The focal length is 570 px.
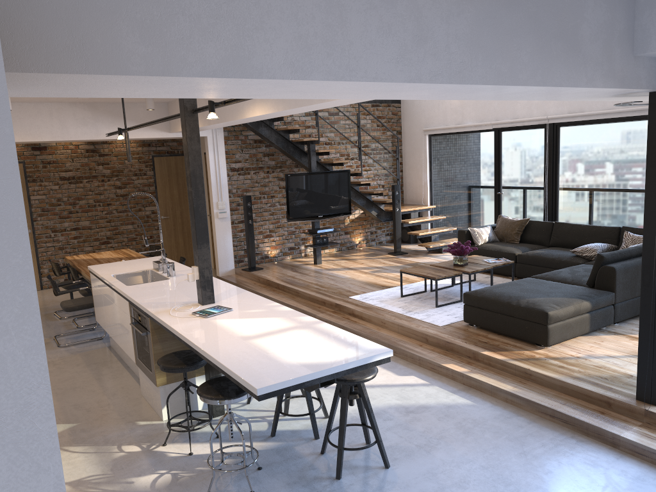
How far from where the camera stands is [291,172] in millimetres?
9792

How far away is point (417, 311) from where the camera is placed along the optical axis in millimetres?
6305

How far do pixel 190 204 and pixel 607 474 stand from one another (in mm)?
3268

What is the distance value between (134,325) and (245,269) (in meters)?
4.60

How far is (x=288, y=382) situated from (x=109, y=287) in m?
3.30

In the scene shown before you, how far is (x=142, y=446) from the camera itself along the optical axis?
13.3 feet

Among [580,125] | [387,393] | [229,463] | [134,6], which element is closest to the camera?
[134,6]

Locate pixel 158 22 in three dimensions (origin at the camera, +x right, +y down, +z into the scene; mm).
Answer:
(-542, -742, 1816)

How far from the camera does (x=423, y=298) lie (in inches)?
270

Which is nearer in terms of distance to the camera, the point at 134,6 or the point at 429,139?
the point at 134,6

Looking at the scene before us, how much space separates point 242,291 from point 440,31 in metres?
2.82

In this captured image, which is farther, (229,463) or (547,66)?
(229,463)

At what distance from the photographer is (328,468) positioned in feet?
11.9

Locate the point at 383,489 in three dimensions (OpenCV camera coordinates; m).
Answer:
(0.33, 1.40, 3.37)

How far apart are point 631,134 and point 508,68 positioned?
5.61 m

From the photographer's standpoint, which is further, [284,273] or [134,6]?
[284,273]

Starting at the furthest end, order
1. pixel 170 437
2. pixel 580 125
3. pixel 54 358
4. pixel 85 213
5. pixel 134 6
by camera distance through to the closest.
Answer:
pixel 85 213 → pixel 580 125 → pixel 54 358 → pixel 170 437 → pixel 134 6

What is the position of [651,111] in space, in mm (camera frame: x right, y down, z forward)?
(2030, -896, 3560)

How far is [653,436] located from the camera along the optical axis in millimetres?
3609

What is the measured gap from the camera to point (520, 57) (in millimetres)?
2734

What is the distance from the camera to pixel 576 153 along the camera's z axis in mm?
8030

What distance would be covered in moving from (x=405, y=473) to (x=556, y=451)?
3.32ft

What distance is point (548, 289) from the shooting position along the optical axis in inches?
216
